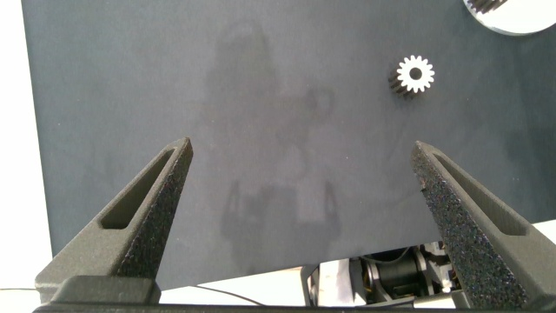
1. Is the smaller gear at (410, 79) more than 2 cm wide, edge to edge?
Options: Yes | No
Yes
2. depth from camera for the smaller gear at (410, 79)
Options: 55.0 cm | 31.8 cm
31.8 cm
